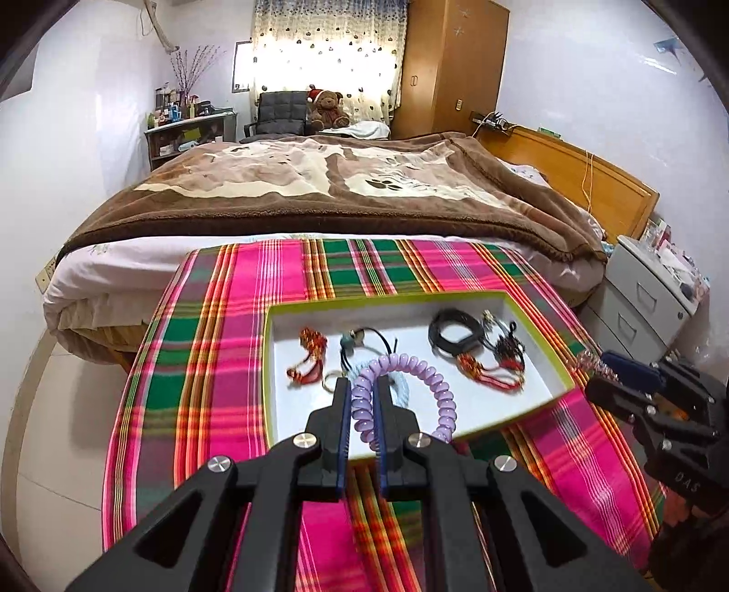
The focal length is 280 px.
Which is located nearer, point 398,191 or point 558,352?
point 558,352

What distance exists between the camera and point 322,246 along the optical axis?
40.0cm

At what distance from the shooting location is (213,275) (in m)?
0.328

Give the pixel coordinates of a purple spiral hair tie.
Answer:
(437, 387)

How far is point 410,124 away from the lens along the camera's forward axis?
6.232 ft

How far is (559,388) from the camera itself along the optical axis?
9.05 inches

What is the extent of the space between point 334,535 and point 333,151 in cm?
141.4

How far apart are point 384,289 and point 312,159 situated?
976 mm

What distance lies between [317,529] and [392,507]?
0.055 meters

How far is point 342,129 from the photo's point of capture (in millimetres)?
1988

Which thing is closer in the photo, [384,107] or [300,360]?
[300,360]

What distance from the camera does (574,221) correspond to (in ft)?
2.497

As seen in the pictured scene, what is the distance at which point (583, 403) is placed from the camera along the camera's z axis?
0.233m

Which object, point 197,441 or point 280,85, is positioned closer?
point 197,441

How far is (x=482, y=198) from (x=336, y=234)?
721 mm

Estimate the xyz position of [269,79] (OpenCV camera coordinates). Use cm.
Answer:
(-79.8, -205.6, 173.0)

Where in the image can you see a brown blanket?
(318,191)

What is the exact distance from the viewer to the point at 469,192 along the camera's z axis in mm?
968

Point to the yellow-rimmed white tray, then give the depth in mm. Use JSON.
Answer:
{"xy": [562, 371], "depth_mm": 228}

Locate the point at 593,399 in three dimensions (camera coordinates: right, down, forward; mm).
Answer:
(141, 52, 119)
